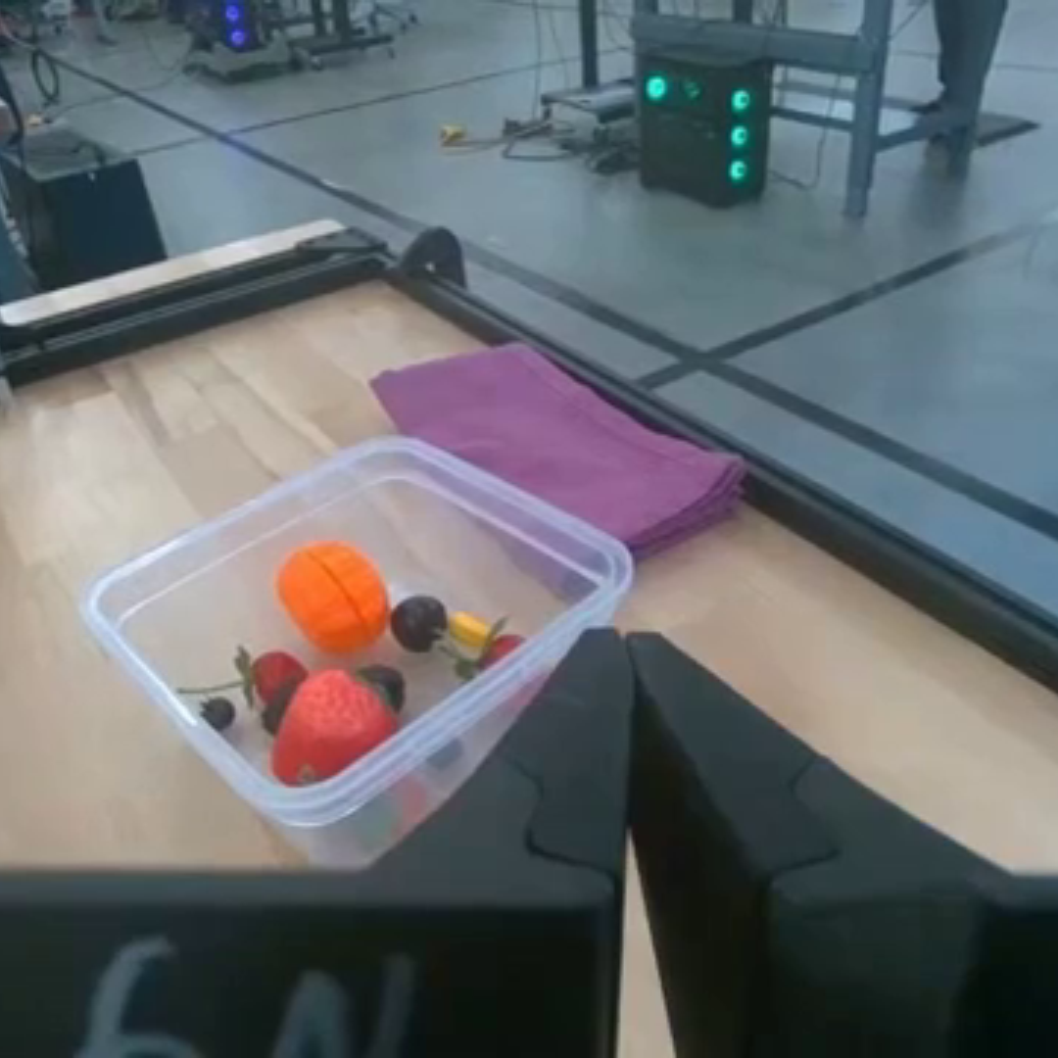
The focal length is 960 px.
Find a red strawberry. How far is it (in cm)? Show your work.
Pixel: (339, 721)
Endpoints: (272, 761), (374, 690)
Size in the image = √((374 − 272)² + (761 − 690)²) = 124 px
True size ≈ 4.5 cm
Distance from the camera = focal length × true size / size in the image = 960 × 4.5 / 124 = 34.8 cm
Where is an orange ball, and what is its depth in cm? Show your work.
Pixel: (330, 589)
Endpoints: (298, 622), (374, 567)
Size in the image = √((374 − 298)² + (622 − 567)²) = 94 px
True size ≈ 4.0 cm
Distance from the camera = focal length × true size / size in the image = 960 × 4.0 / 94 = 40.9 cm
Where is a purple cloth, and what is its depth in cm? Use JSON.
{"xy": [489, 401], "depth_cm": 59.6}
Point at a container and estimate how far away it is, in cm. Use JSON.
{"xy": [468, 542], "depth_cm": 44.6}
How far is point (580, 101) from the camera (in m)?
4.003
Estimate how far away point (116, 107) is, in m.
5.245
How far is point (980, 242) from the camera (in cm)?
304.3
